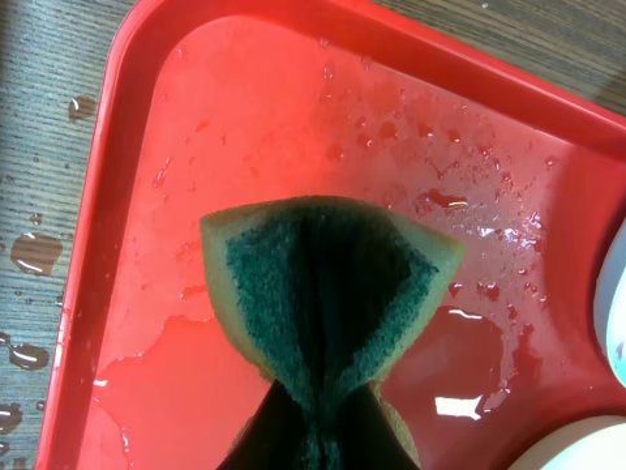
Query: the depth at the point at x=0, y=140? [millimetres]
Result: 147 millimetres
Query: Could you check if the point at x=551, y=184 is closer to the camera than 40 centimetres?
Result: Yes
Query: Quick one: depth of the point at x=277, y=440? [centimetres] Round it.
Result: 6 centimetres
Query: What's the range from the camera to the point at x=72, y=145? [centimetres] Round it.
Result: 15 centimetres
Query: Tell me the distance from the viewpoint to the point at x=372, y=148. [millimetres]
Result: 174 millimetres
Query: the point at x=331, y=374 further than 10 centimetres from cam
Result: No
